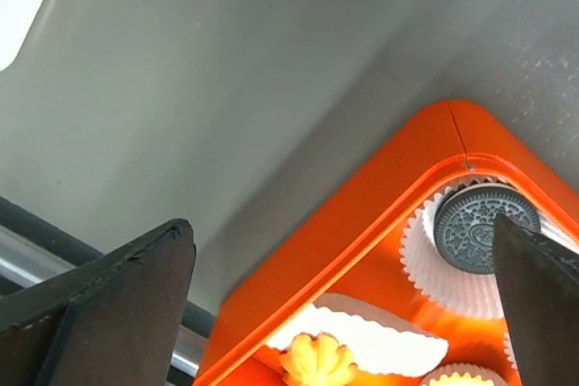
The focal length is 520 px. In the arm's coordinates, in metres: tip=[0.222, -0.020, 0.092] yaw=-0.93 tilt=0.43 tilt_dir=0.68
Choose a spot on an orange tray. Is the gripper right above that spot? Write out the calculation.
Orange tray: at (344, 250)
Spot straight below the gripper: (345, 128)
Error right in the image ≈ 0.000 m
Error up in the image ≈ -0.028 m
Image right, in the arm's axes = (cos(yaw), sin(yaw)) = (cos(-0.93), sin(-0.93)) = (0.598, -0.802)
Image up, in the arm's axes = (-sin(yaw), cos(yaw)) = (0.802, 0.598)
Move = error right * image right + error up * image up = 0.000 * (0.598, -0.802) + (-0.028) * (0.802, 0.598) = (-0.022, -0.017) m
Target = tip + move = (0.222, -0.020) + (-0.022, -0.017) = (0.200, -0.037) m
Distance to move = sqrt((-0.022)^2 + (-0.017)^2) = 0.028 m
Lined up (within 0.02 m)? 0.028 >= 0.02, so no
